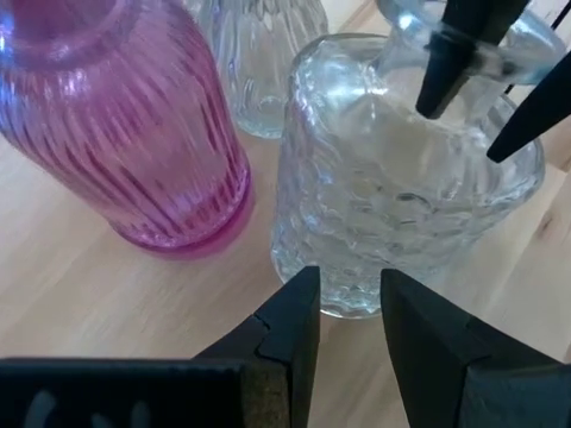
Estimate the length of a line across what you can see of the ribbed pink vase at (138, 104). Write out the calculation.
Actual size ≈ 5.7 cm
Endpoints: (16, 147), (218, 77)
Size in the image = √((218 - 16)² + (147 - 77)²) = 214 px
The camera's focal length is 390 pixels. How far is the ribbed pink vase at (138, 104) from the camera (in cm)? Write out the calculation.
Distance from the camera = focal length × actual size / size in the image = 390 × 5.7 / 214 = 10.4 cm
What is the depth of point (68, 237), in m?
0.176
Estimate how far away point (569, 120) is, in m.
0.264
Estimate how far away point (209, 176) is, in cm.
13.9
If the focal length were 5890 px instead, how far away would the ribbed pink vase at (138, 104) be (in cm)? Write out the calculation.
Distance from the camera = focal length × actual size / size in the image = 5890 × 5.7 / 214 = 156.9 cm
